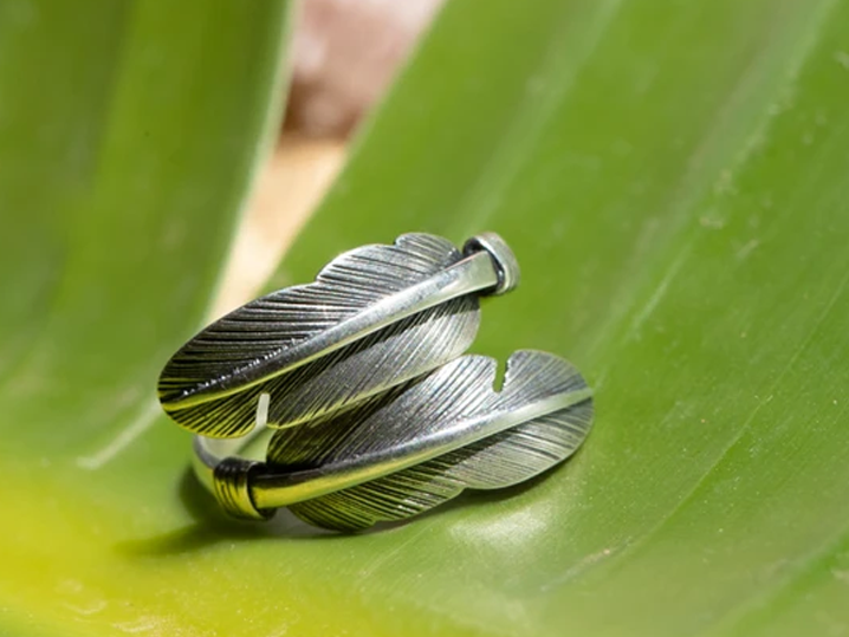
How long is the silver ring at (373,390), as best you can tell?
~0.9 inches

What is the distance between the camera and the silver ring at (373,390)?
~3.6 inches

